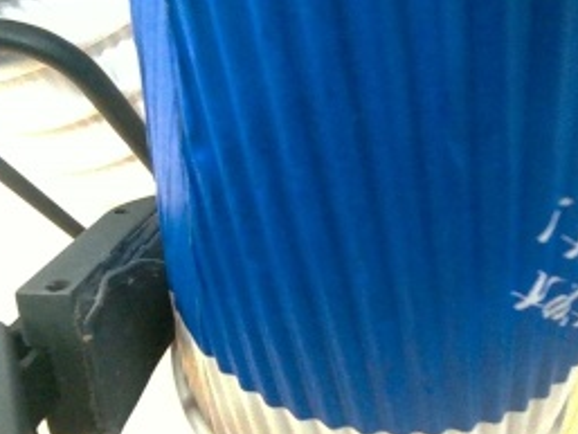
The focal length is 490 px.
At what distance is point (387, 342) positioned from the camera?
0.059 m

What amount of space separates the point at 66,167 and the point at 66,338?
83mm

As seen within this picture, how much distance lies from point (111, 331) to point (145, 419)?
0.127 meters

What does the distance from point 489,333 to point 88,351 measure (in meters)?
0.054

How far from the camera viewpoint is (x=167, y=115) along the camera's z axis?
0.186 feet

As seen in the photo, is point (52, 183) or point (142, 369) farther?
point (52, 183)

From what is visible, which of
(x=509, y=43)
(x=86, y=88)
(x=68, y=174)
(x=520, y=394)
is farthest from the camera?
(x=68, y=174)

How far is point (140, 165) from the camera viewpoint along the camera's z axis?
5.43 inches

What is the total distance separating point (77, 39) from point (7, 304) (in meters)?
0.177

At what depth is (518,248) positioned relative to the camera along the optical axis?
0.174 feet

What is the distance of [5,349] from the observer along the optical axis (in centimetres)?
6.5

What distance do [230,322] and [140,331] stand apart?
0.024 metres

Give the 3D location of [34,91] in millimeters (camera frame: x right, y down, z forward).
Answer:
(-58, -29, 119)

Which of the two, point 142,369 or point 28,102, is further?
point 28,102

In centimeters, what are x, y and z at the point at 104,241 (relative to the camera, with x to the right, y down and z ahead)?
(-2.9, 0.4, 8.0)

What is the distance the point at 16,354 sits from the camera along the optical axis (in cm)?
6.7

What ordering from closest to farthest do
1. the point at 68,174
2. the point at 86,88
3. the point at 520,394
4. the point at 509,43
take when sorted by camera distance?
the point at 509,43, the point at 520,394, the point at 86,88, the point at 68,174

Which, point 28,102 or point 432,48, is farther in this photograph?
point 28,102

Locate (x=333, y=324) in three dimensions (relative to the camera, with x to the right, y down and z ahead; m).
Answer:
(0.006, 0.013, 0.059)

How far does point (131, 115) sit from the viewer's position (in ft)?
0.393

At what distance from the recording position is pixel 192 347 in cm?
7.3

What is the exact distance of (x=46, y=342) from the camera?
2.72 inches

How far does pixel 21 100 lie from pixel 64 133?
1.2 centimetres
